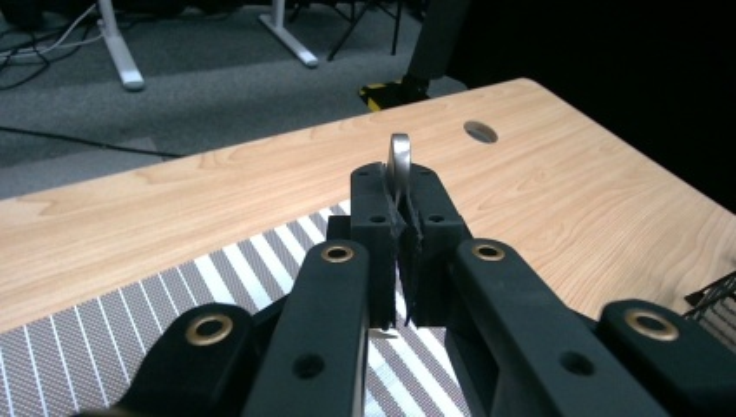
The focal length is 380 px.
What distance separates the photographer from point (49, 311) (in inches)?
9.36

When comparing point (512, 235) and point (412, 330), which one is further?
point (512, 235)

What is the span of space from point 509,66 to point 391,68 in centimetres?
81.1

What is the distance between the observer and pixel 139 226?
0.962 ft

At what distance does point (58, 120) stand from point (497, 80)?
156.7 cm

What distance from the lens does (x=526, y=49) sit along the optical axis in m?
1.305

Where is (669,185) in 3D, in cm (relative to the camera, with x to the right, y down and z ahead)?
(43.7, -3.5, 54.2)

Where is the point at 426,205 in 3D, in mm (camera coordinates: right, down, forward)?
(14, -1, 92)

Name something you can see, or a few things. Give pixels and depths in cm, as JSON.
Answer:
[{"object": "fork handle", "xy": [400, 160], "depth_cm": 9.9}]

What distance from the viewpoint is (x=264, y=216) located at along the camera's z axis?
0.329 m

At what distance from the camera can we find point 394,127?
0.472 metres

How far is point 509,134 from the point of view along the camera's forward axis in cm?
53.0

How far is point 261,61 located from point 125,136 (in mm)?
750

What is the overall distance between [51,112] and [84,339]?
1.433m

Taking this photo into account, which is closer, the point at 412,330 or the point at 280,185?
the point at 412,330

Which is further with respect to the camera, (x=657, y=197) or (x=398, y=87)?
(x=398, y=87)

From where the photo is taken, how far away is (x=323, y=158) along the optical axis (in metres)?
0.399

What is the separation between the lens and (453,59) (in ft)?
5.389
